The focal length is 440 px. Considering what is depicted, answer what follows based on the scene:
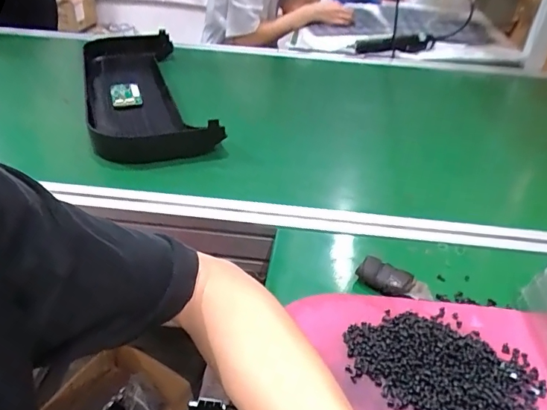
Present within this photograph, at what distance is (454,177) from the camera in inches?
47.78

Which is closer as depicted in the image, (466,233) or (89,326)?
(89,326)

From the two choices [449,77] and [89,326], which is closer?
[89,326]

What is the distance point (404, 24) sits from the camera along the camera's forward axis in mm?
1259

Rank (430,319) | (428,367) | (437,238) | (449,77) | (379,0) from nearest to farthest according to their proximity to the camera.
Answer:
1. (428,367)
2. (430,319)
3. (437,238)
4. (449,77)
5. (379,0)

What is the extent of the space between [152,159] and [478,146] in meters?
0.84

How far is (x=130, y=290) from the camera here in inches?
11.46

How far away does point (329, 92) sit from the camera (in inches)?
43.84

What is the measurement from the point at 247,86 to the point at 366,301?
106.9 cm

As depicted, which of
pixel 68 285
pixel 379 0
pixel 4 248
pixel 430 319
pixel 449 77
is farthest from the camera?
pixel 379 0

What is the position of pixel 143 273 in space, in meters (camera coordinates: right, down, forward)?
(-0.087, 0.046, 0.297)

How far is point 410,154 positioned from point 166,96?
0.73 metres

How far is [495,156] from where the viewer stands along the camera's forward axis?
1120 mm

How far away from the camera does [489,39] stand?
107.9cm

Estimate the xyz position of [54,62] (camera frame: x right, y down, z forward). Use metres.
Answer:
(-0.747, -0.486, 1.503)

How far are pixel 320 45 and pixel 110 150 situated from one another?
694mm

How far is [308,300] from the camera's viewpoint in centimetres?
41.4

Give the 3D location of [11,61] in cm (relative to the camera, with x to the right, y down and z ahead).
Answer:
(-81.7, -44.7, 137.7)

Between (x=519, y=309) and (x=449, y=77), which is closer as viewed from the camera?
(x=519, y=309)

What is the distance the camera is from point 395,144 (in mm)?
1213

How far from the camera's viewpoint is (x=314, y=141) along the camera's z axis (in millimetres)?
1385

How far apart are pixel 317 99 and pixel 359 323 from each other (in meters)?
0.89

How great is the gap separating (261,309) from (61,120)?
1499 millimetres
